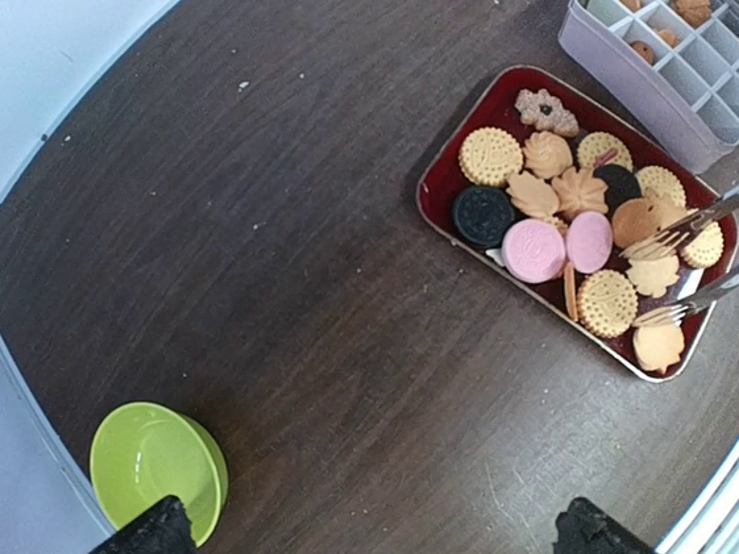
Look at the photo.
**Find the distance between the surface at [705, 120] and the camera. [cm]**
The camera is 28.0 centimetres from the surface at [705, 120].

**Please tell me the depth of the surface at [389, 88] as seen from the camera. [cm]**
The surface at [389, 88] sits about 35.2 centimetres away.

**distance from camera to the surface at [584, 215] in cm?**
That's 28.4 centimetres.

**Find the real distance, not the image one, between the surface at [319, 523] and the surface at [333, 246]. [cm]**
~20.7 centimetres

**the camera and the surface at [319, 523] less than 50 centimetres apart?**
Yes.

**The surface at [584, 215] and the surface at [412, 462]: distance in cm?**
Around 21.2 centimetres.

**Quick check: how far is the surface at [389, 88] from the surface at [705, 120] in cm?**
About 27.1 centimetres apart.

